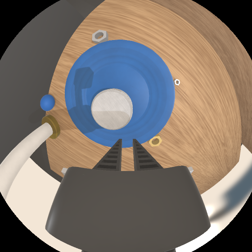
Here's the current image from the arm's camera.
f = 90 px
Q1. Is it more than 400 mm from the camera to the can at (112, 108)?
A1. No

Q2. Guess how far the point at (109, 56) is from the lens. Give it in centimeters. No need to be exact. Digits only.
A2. 14

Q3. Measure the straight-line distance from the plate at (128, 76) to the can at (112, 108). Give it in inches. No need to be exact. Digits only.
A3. 3

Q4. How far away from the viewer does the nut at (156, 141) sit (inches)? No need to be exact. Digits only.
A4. 9

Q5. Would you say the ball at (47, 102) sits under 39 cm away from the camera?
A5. Yes

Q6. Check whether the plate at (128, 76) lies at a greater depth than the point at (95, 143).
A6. No

